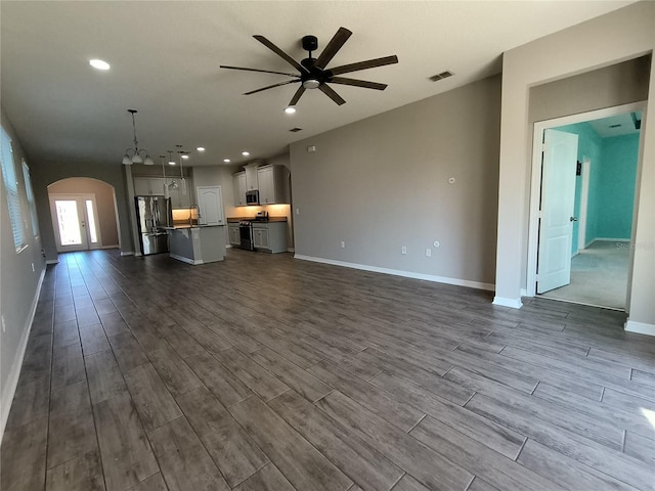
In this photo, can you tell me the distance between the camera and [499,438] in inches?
60.7

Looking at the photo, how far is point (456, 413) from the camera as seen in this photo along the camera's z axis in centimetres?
173

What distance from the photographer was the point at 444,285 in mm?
4359

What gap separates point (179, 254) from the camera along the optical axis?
24.8 feet

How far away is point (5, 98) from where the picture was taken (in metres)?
3.71

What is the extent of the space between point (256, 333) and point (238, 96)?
10.5 feet

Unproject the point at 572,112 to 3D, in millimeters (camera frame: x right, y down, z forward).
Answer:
(2740, -1493, 3189)

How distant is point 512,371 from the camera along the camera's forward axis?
84.2 inches

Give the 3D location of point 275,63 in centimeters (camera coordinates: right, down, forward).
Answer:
(-58, -202, 318)

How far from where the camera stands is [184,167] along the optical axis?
9812mm

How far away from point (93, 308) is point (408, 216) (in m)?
4.86

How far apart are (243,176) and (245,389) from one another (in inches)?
333

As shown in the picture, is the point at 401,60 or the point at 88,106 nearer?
the point at 401,60

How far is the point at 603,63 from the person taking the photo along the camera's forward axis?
8.70 ft

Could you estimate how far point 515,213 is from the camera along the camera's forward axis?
10.8ft

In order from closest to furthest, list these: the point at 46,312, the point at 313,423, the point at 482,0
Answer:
1. the point at 313,423
2. the point at 482,0
3. the point at 46,312

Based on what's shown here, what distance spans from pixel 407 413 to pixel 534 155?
3455 mm

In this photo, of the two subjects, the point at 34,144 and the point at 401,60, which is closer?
the point at 401,60

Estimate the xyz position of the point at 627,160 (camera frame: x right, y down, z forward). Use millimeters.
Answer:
(7903, -2248, 7508)

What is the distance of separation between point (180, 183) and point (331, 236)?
20.6ft

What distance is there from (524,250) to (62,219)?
44.8ft

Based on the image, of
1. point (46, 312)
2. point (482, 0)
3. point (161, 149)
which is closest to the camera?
point (482, 0)

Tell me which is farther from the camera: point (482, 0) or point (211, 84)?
point (211, 84)
